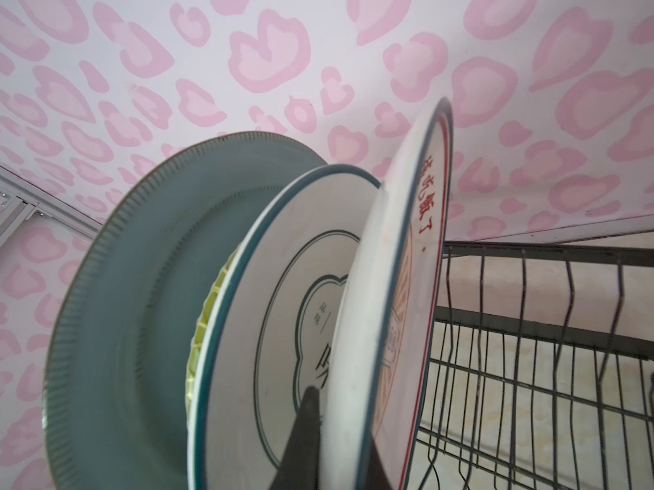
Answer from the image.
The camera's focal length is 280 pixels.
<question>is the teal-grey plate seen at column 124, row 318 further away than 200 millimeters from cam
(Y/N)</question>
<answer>N</answer>
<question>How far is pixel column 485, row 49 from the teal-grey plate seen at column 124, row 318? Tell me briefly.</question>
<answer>About 344 millimeters apart.</answer>
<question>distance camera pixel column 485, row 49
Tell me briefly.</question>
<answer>Estimated at 263 millimeters.</answer>
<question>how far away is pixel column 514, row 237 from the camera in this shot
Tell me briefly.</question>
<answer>446 millimeters, roughly.</answer>
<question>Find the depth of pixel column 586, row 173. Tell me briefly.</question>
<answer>Maybe 347 millimeters.</answer>
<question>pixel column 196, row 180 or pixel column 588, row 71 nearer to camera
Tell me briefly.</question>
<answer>That would be pixel column 196, row 180.</answer>
